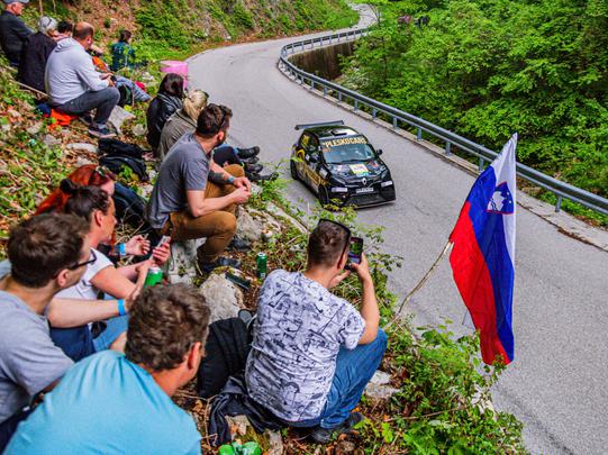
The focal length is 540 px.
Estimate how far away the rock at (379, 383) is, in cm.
516.8
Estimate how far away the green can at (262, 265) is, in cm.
648.6
